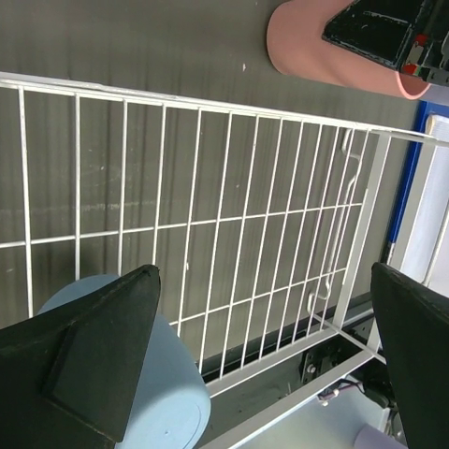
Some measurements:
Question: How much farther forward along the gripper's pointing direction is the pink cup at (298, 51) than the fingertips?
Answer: 21.4 centimetres ahead.

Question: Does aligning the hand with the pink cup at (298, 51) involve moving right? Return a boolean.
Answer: True

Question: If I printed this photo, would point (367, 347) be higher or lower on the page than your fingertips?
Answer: Point (367, 347) is lower in the photo.

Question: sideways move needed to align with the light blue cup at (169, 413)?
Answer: About 4.4 centimetres to the left.

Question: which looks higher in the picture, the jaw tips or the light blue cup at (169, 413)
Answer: In the picture, the jaw tips appear higher than the light blue cup at (169, 413).

